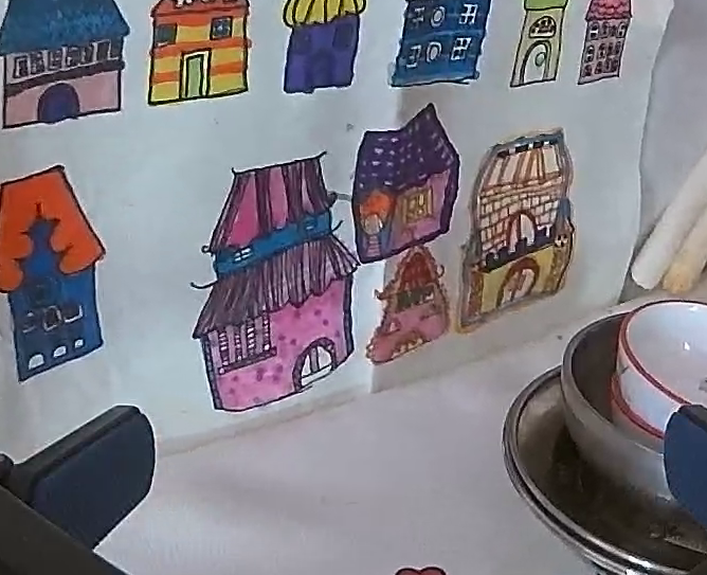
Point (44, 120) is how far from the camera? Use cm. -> roughly 26.2 centimeters
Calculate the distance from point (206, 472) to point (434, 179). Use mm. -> roughly 172 millimeters
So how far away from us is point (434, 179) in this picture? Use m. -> roughly 0.375 meters
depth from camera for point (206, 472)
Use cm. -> roughly 33.1 centimeters
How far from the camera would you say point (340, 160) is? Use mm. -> roughly 341 millimeters
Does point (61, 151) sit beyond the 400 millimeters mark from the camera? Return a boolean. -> false
